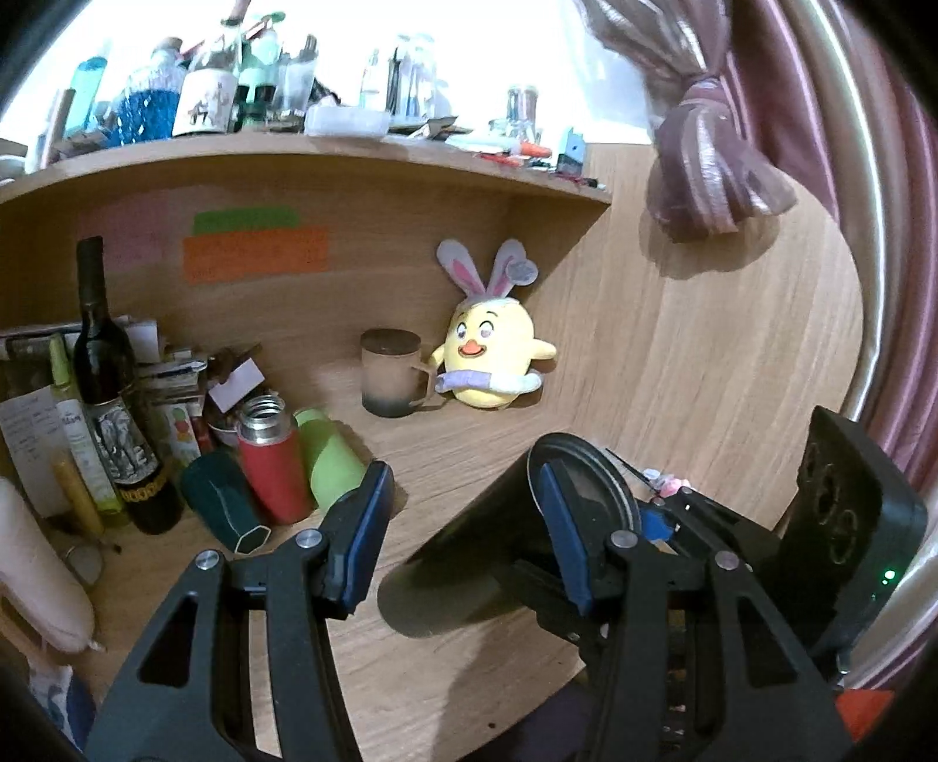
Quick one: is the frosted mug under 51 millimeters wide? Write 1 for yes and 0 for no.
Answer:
0
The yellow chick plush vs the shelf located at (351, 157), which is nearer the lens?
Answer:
The shelf.
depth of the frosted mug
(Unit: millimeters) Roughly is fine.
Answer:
504 millimeters.
